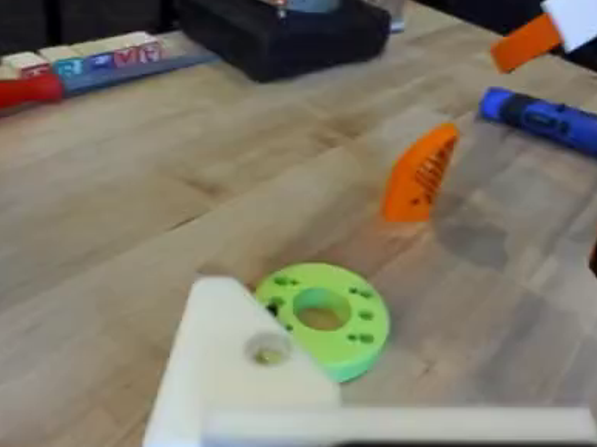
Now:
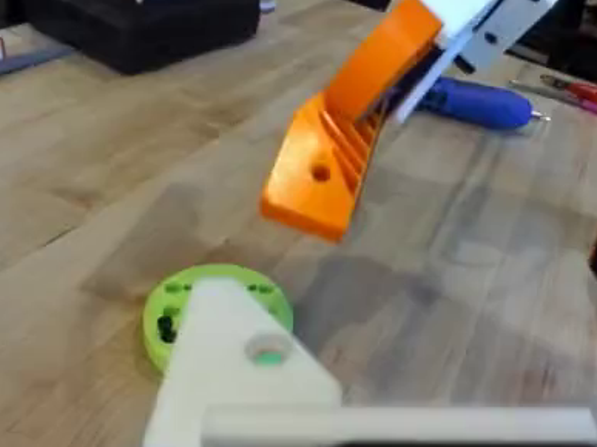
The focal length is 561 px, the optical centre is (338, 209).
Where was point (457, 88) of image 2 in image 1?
[581, 119]
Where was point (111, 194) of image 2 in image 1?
[235, 189]
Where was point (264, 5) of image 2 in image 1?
[394, 25]
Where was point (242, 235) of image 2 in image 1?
[349, 240]
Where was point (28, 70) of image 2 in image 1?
[177, 71]
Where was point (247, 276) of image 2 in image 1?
[349, 279]
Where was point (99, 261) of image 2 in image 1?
[219, 247]
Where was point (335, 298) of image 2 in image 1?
[432, 312]
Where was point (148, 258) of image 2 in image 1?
[262, 250]
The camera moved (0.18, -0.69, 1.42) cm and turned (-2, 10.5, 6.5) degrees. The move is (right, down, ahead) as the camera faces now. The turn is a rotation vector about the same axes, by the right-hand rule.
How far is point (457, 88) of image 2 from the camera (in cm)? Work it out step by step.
In image 1: (581, 119)
Lens distortion: small
With the camera's turn undone = (581, 119) rotated by (2, -10.5, -6.5) degrees = (456, 85)
Disparity in y = 85 - 88 = -3 px, too small to triangulate
Estimated depth ≈ 64.9 cm
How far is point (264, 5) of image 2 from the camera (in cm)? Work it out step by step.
In image 1: (394, 25)
Lens distortion: small
With the camera's turn undone = (394, 25) rotated by (2, -10.5, -6.5) degrees = (268, 3)
Disparity in x = 268 - 264 = 4 px, too small to triangulate
Estimated depth ≈ 84.8 cm
